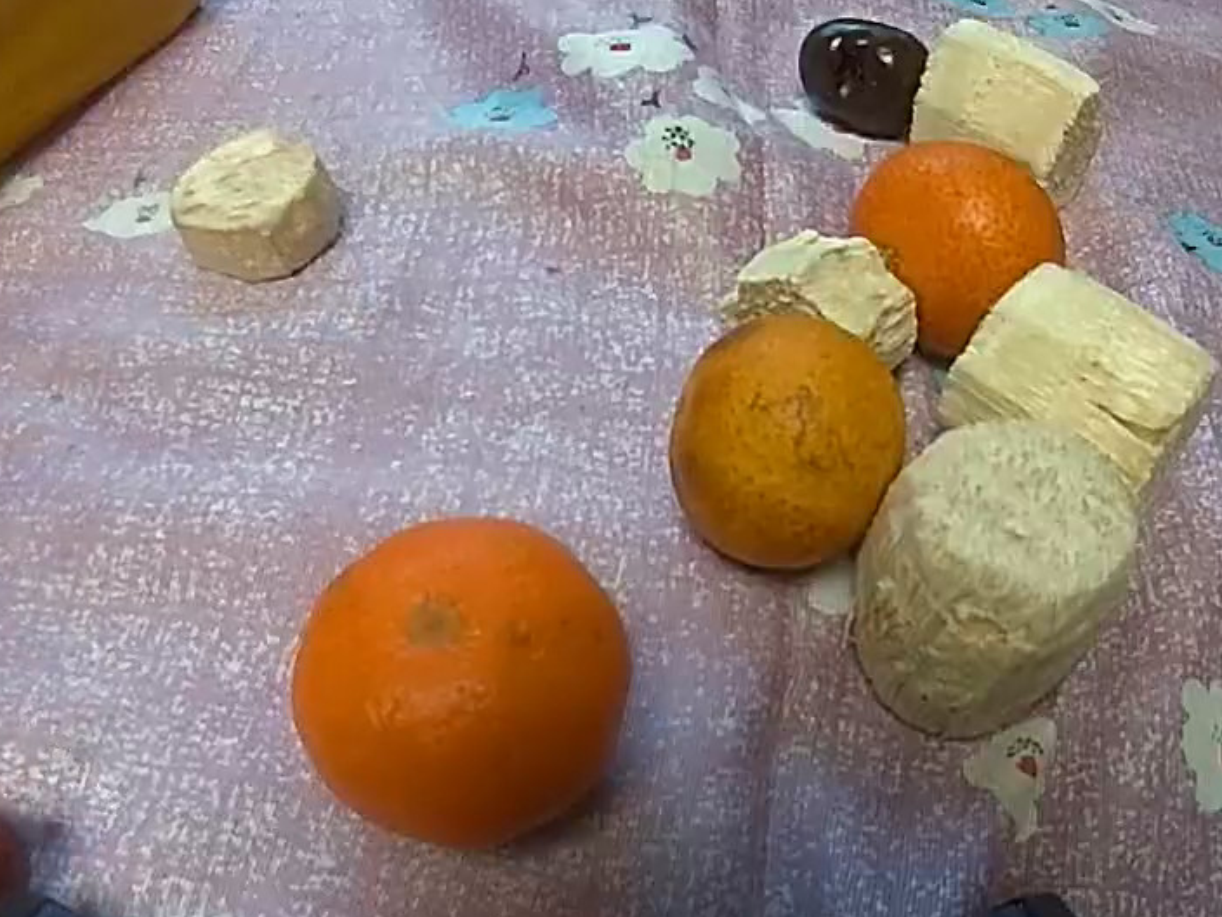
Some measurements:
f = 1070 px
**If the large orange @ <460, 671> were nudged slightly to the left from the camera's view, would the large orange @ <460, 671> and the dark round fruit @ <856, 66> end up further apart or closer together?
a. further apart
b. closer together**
a

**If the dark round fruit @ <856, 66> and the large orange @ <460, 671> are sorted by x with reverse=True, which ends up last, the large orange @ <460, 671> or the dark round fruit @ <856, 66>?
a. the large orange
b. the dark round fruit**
a

